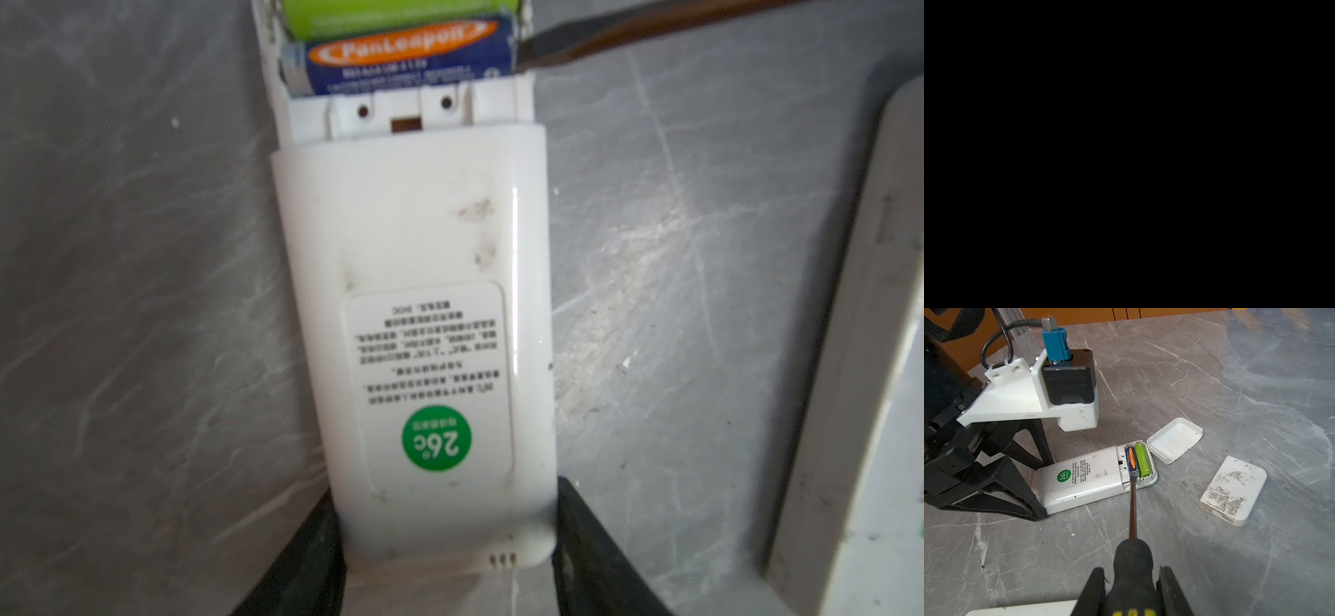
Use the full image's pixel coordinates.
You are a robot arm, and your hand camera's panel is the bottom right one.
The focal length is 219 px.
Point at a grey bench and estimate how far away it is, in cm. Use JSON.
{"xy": [1299, 382], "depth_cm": 26.6}
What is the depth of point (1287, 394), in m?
0.26
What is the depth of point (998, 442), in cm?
16.6
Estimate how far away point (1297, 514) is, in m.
0.17
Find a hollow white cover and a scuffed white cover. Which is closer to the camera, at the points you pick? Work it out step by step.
Hollow white cover: at (1174, 440), depth ≈ 24.4 cm
Scuffed white cover: at (1233, 490), depth ≈ 18.2 cm
Compare the depths: 18.2 < 24.4
Closer: scuffed white cover
